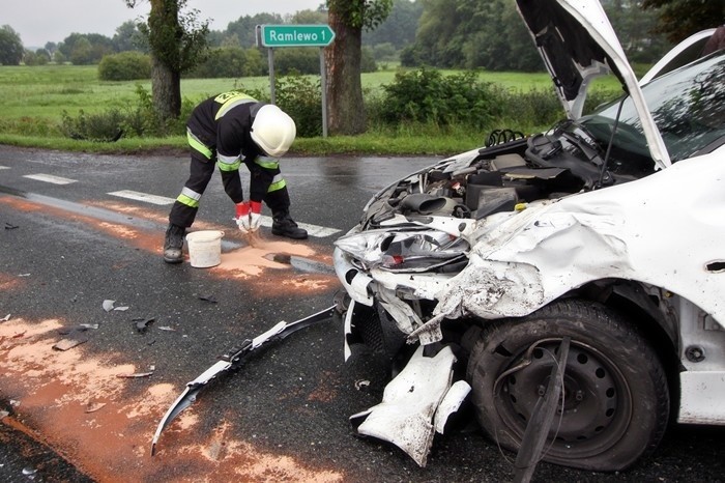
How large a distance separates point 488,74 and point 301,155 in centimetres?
1912

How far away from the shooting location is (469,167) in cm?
371

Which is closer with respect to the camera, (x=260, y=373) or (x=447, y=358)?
(x=447, y=358)

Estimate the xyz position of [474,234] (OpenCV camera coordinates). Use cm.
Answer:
(50, -3, 261)

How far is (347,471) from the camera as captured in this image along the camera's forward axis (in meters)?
2.48

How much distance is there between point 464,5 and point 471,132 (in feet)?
92.7

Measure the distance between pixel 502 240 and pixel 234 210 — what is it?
16.0 ft

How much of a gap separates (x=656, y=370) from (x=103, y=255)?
4.74 metres

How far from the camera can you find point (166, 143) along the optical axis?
461 inches

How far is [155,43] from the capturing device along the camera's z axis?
45.1 feet

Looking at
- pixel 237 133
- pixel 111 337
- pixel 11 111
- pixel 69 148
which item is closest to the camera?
pixel 111 337

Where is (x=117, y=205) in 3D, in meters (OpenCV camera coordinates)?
(-3.00, -0.44, 7.24)

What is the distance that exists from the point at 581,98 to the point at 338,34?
8379mm

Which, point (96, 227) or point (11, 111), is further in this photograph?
point (11, 111)

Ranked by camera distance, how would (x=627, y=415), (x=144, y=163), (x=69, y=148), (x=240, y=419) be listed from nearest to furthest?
(x=627, y=415), (x=240, y=419), (x=144, y=163), (x=69, y=148)

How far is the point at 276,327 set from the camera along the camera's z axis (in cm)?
362

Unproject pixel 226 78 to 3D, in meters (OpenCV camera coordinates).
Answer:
(-8.54, -10.23, 37.06)

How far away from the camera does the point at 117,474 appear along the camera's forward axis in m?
2.51

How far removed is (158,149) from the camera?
37.3 ft

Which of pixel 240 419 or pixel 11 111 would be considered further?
pixel 11 111

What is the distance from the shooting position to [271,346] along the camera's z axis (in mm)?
3600

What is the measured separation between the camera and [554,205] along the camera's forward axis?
237 cm

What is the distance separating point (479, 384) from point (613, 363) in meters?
0.55
